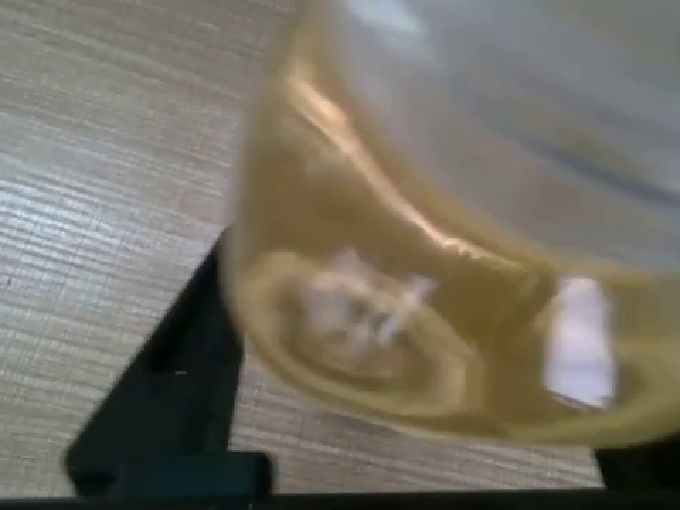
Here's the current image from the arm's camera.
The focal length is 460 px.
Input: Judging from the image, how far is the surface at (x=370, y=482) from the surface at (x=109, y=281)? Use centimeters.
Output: About 12.6cm, straight-line.
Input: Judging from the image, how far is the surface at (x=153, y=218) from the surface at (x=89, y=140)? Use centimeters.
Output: About 4.4cm, straight-line.
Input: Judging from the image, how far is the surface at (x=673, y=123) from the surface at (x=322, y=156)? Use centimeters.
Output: About 20.1cm, straight-line.
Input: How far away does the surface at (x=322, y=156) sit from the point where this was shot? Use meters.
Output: Its depth is about 0.208m.
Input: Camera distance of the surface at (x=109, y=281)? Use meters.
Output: It's about 0.181m away.
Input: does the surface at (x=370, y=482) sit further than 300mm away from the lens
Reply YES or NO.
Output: NO
